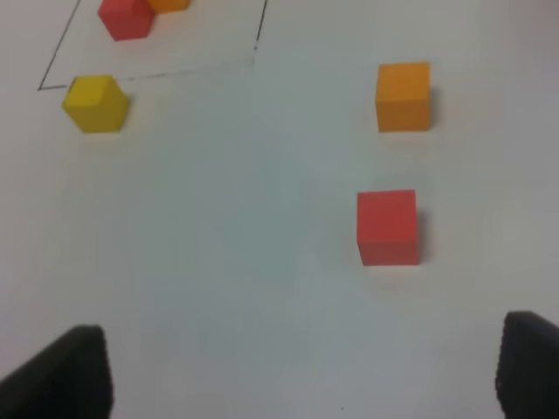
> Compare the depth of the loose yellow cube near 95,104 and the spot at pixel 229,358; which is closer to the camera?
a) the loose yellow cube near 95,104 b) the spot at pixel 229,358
b
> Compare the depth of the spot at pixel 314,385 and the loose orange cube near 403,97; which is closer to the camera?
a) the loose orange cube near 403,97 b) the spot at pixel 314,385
b
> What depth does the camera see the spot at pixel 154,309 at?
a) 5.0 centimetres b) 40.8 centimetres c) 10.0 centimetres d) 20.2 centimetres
b
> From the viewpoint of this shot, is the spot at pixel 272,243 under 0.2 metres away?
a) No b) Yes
a
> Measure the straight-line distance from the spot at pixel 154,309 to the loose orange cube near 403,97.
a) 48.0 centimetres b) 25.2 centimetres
b
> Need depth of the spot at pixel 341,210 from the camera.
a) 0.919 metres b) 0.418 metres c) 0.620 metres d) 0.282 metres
b
